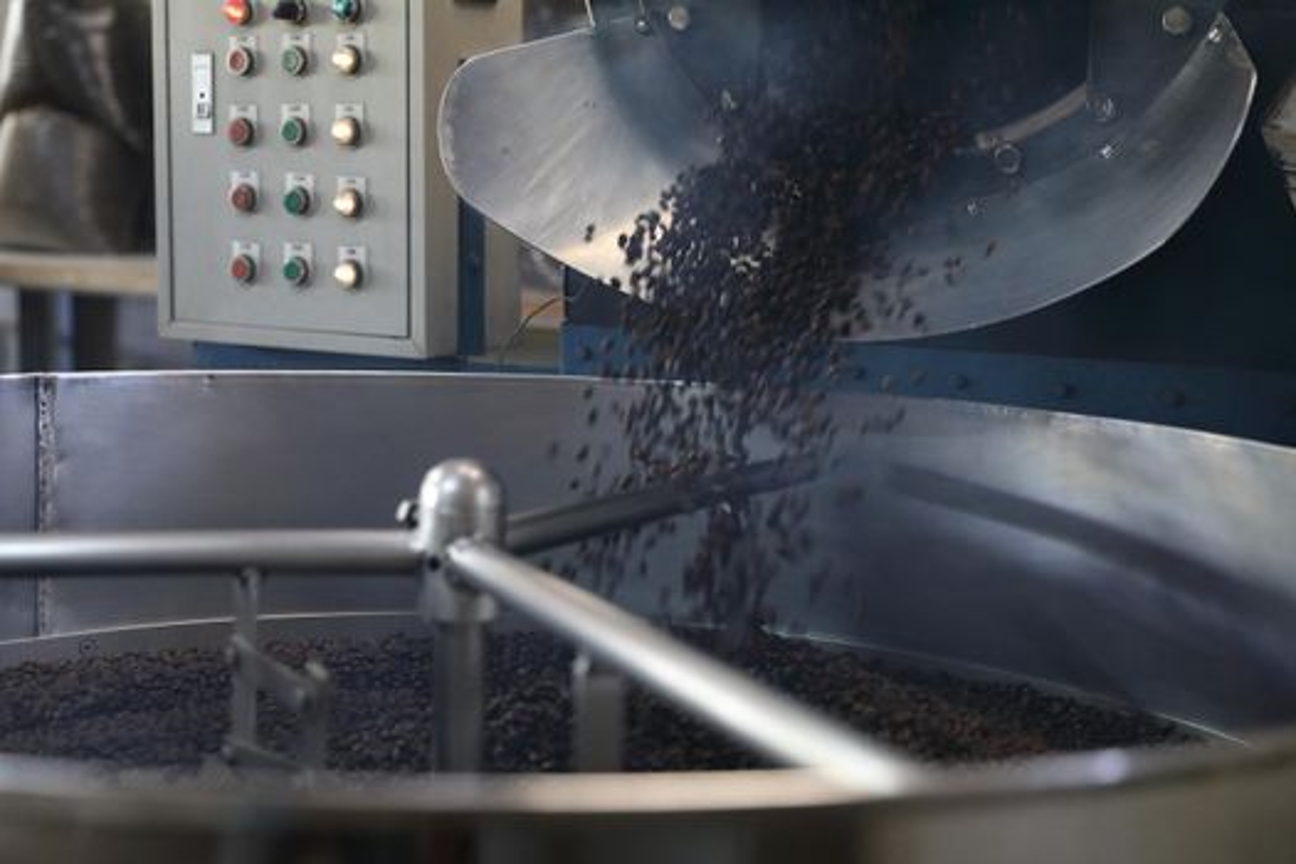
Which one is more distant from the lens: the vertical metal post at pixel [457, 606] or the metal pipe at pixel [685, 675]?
It would be the vertical metal post.

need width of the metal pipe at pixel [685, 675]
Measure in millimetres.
My estimate is 33 mm.

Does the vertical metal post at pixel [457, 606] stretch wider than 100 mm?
No.

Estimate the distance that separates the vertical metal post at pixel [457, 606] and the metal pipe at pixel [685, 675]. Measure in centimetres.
Somewhere around 37 cm.

